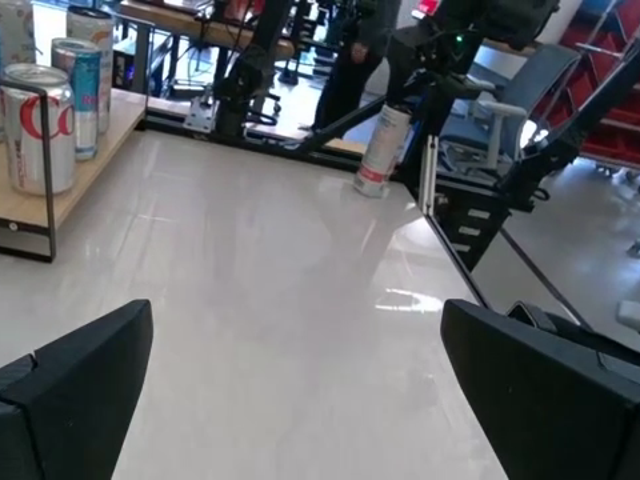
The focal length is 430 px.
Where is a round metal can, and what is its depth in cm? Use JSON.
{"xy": [75, 58], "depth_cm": 47.3}
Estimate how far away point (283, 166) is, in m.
0.846
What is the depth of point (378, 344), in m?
0.484
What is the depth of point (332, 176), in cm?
86.7
